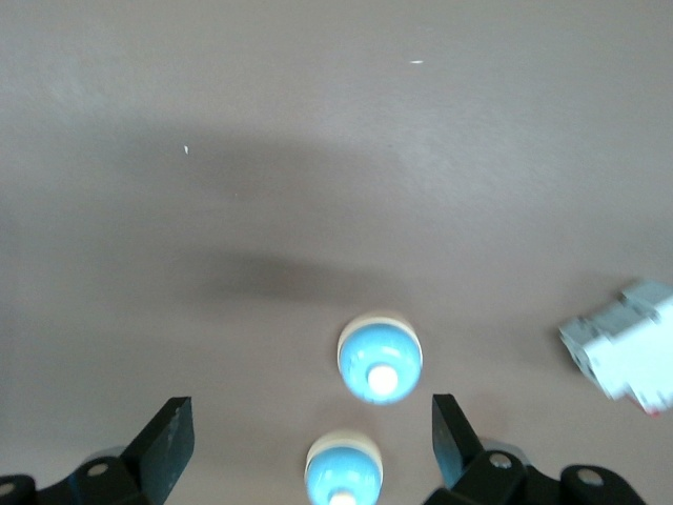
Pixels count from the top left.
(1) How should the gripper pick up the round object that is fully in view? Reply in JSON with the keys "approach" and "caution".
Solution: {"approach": "Center the open jaws over it and close them gently on opposite sides", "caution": "Keep the jaws clear of the similar object nearby"}
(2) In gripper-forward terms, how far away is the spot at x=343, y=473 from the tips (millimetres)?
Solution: 128 millimeters
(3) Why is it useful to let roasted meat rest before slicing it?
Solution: Resting helps the meat hold on to more of its juices when it is cut.
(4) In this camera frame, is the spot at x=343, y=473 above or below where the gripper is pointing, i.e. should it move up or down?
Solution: Down
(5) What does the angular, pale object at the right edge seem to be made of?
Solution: It looks like it is made mostly of hard plastic.
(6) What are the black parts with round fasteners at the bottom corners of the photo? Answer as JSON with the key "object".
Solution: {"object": "gripper fingers"}
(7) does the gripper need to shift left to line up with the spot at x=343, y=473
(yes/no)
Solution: No
